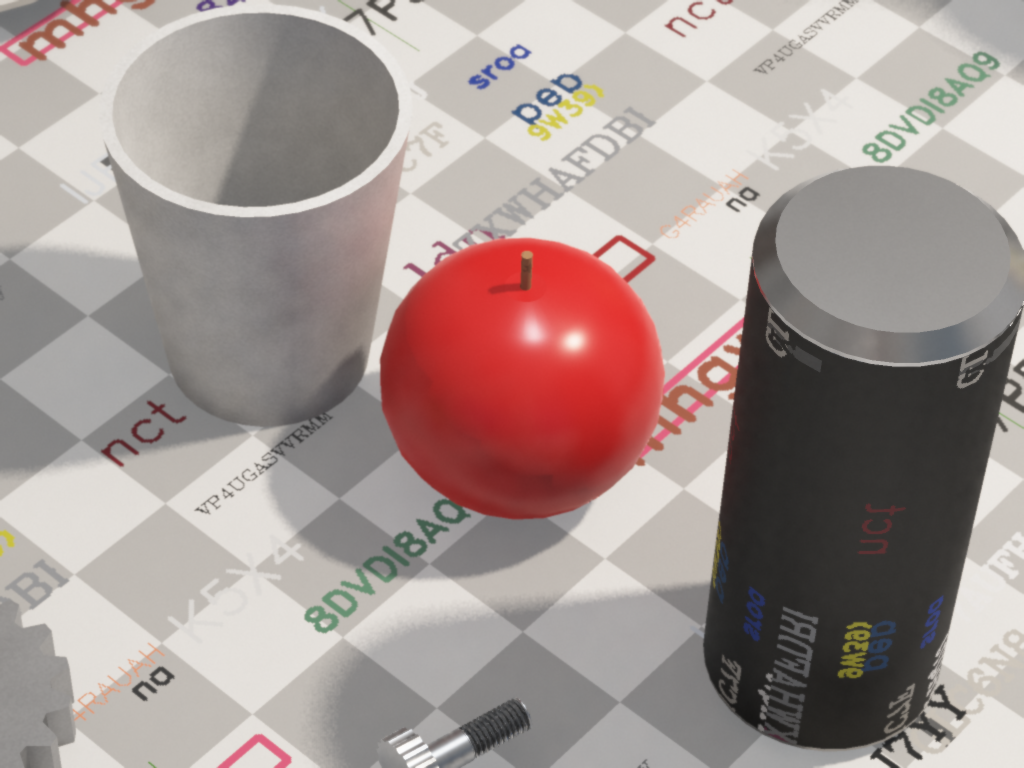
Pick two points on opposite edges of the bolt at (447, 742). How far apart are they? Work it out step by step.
Physical size ≈ 3.4 cm
Opposite edges: (379, 761), (531, 720)
Apparent size = √((531 − 379)² + (761 − 720)²) = 157 px
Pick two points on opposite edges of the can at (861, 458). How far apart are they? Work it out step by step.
Physical size ≈ 5.2 cm
Opposite edges: (728, 442), (984, 474)
Apparent size = √((984 − 728)² + (474 − 442)²) = 258 px
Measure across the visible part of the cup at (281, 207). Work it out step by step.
Physical size ≈ 6.4 cm
Opposite edges: (136, 250), (401, 173)
Apparent size = √((401 − 136)² + (250 − 173)²) = 276 px
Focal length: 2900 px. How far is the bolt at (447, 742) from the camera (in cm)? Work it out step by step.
Distance = focal length × physical size / apparent size = 2900 × 3.4 / 157 = 62.8 cm
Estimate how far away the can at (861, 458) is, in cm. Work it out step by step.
Distance = focal length × physical size / apparent size = 2900 × 5.2 / 258 = 58.4 cm
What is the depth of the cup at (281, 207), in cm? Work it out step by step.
Distance = focal length × physical size / apparent size = 2900 × 6.4 / 276 = 67.2 cm
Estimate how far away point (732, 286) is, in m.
0.73
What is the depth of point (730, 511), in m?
0.60
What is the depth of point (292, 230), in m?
0.64
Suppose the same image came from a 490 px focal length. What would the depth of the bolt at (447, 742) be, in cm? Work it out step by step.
Distance = focal length × physical size / apparent size = 490 × 3.4 / 157 = 10.6 cm
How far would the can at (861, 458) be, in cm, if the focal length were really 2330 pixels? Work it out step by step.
Distance = focal length × physical size / apparent size = 2330 × 5.2 / 258 = 47.0 cm
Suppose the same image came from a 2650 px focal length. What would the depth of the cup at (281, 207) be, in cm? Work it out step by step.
Distance = focal length × physical size / apparent size = 2650 × 6.4 / 276 = 61.4 cm
